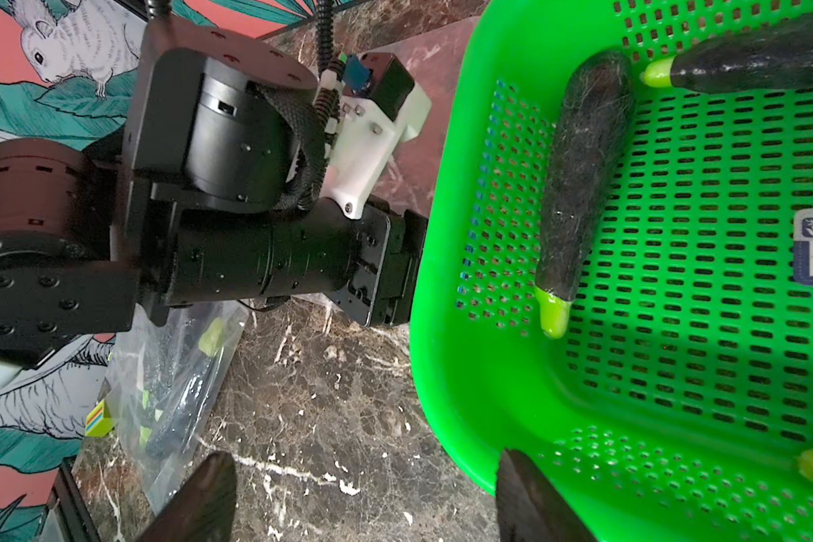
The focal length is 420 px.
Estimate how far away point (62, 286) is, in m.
0.144
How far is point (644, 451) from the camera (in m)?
0.202
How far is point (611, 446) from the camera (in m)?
0.204
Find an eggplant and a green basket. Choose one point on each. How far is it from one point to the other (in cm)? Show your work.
Eggplant: pixel (599, 101), depth ≈ 24.7 cm
Green basket: pixel (712, 368), depth ≈ 20.9 cm
Offset across the image ≈ 13.9 cm
Depth offset = 24.7 − 20.9 = 3.8 cm
Total distance = √(offset across the image² + depth offset²) = √(13.9² + 3.8²) = 14.4 cm
